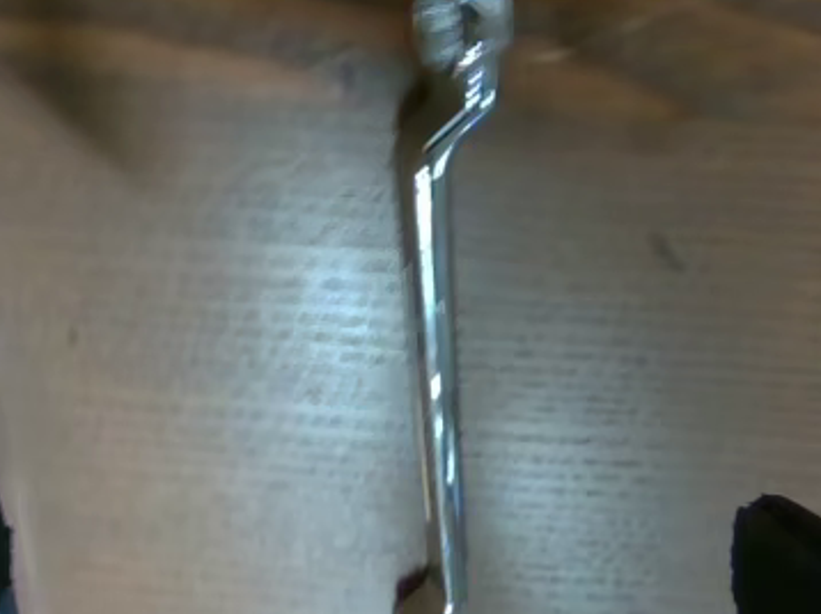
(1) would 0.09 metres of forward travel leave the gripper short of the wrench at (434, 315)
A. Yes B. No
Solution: B
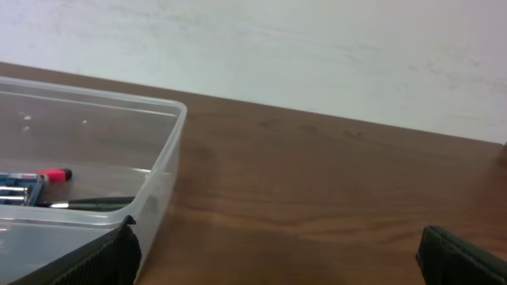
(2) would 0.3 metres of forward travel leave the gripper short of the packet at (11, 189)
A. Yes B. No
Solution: B
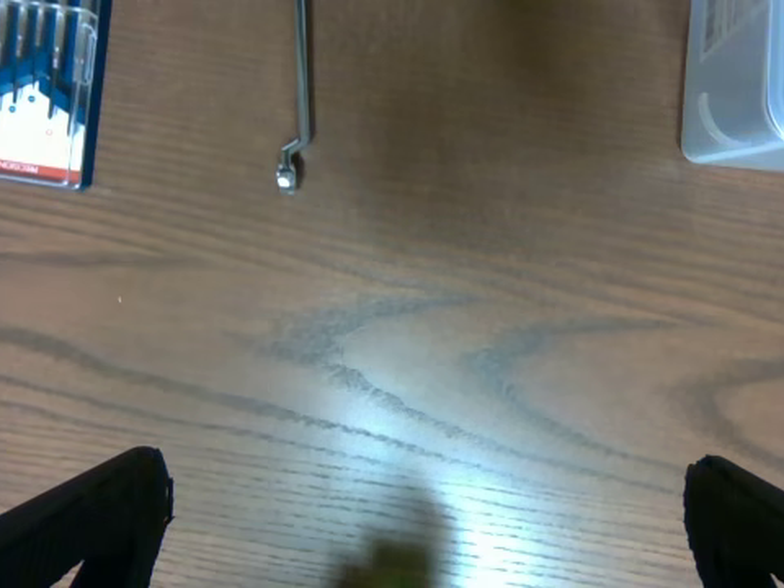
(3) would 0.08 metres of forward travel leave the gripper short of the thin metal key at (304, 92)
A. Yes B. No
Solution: A
